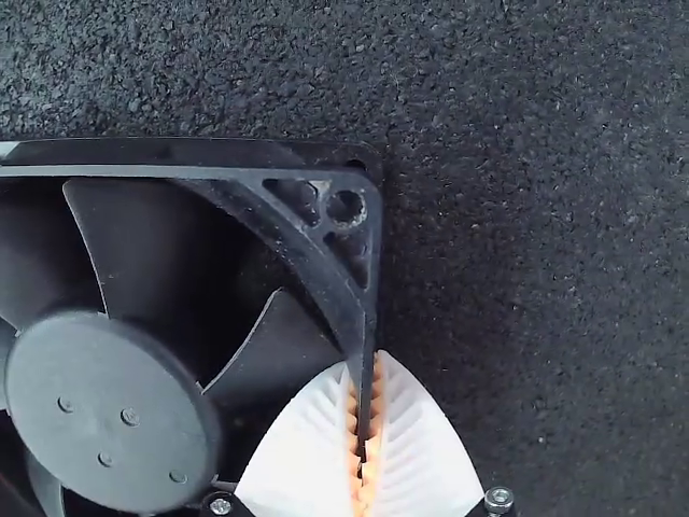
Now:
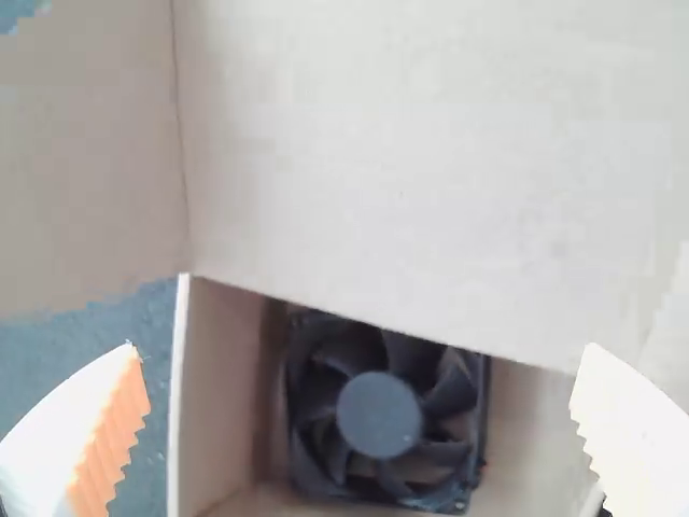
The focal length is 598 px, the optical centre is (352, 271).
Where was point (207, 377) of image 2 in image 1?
out of view
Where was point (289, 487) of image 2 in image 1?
out of view
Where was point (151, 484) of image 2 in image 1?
out of view
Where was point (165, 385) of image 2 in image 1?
out of view
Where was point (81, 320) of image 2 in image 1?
out of view
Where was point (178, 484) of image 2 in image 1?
out of view
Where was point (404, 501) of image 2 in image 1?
out of view
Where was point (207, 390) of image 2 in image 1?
out of view
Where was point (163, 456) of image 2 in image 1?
out of view
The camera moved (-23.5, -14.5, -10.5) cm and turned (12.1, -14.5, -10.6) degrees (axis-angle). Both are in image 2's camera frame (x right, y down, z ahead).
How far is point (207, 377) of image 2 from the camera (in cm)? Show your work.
Match in image 1: out of view, so can't triangulate
Depth ≈ 25.0 cm
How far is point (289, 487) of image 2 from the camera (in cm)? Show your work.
Match in image 1: out of view, so can't triangulate
Depth ≈ 29.9 cm
